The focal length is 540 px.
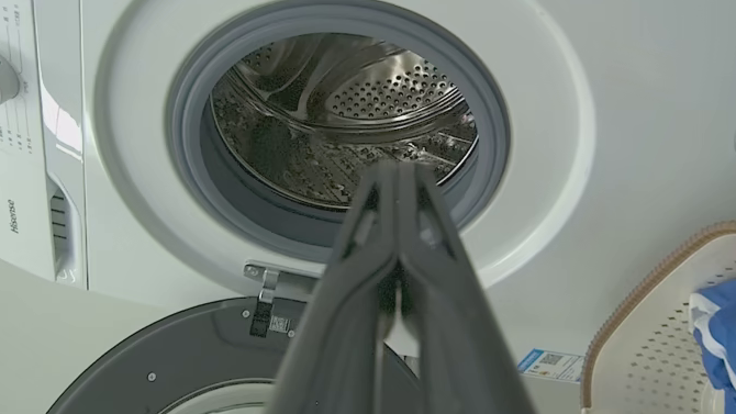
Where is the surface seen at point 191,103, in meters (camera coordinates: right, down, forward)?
(-0.166, -0.098, 0.510)

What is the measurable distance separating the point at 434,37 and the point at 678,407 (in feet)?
1.684

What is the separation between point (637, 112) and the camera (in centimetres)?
48.0

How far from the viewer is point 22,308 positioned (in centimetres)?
110.3

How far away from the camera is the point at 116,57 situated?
0.474 metres

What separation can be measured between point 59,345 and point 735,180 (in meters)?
1.136

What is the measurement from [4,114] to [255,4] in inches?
11.29

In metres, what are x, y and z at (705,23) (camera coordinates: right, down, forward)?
(0.276, -0.149, 0.417)

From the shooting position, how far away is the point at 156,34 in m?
0.460

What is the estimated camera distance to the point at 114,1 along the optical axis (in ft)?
1.400

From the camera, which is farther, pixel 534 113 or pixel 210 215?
pixel 210 215

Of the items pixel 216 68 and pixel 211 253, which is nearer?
pixel 216 68

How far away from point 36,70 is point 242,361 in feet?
1.192

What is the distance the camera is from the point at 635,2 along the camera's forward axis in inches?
15.99

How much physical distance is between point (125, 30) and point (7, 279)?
2.975ft

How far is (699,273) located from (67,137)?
640 mm

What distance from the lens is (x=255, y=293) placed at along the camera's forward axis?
706mm

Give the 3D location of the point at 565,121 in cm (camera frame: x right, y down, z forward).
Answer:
(18.9, -8.2, 51.0)

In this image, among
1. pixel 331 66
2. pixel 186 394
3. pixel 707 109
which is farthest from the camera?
pixel 331 66

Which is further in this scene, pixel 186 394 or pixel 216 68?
pixel 186 394

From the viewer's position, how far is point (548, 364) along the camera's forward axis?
793mm

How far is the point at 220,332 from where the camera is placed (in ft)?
2.096

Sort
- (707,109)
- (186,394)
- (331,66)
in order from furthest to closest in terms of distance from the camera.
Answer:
1. (331,66)
2. (186,394)
3. (707,109)
